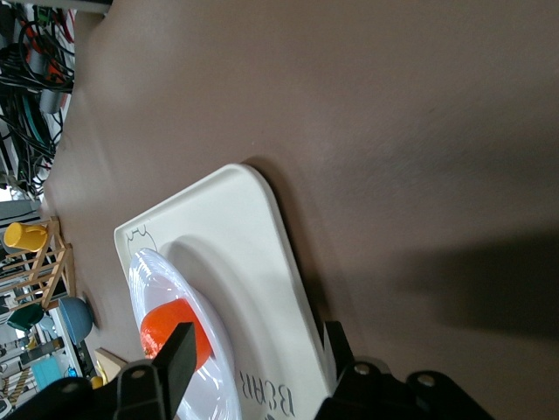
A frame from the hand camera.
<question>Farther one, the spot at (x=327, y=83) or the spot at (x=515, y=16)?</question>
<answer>the spot at (x=327, y=83)</answer>
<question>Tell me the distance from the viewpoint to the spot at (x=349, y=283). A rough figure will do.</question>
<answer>20 centimetres</answer>
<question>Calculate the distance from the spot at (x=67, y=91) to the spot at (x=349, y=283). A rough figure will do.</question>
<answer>56 centimetres</answer>
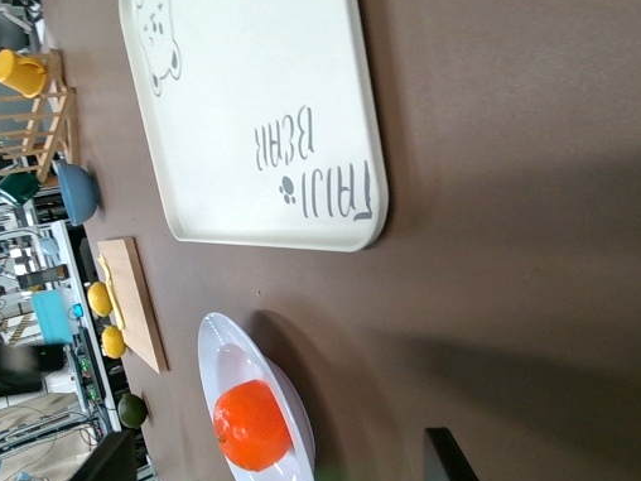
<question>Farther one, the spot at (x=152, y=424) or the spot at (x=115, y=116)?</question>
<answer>the spot at (x=152, y=424)</answer>
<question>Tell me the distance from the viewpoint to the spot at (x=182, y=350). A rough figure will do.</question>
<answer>71 centimetres</answer>
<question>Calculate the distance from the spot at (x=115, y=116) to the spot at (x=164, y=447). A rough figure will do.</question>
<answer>74 centimetres</answer>
